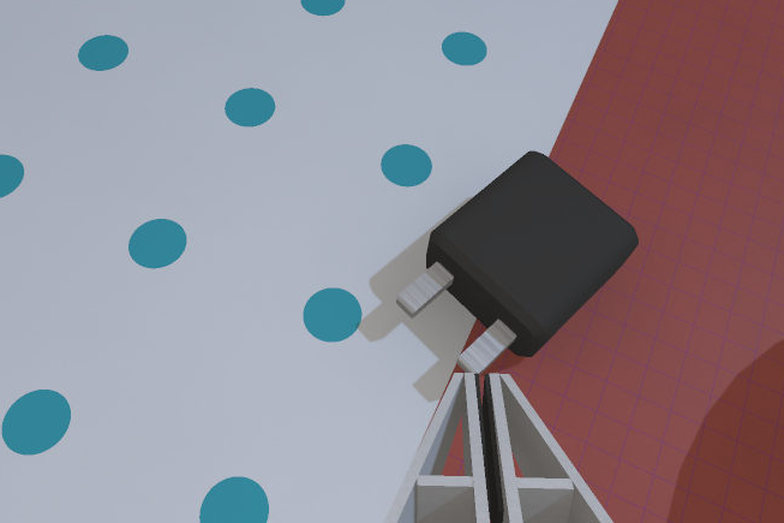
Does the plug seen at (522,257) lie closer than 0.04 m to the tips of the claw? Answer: no
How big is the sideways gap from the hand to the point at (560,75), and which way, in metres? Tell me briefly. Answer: Approximately 0.036 m right.
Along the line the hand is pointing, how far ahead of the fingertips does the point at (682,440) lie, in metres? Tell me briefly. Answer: Still 0.039 m.
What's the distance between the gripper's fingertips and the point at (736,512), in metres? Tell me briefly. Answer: approx 0.095 m
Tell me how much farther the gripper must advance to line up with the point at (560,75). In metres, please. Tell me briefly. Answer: Approx. 0.144 m.
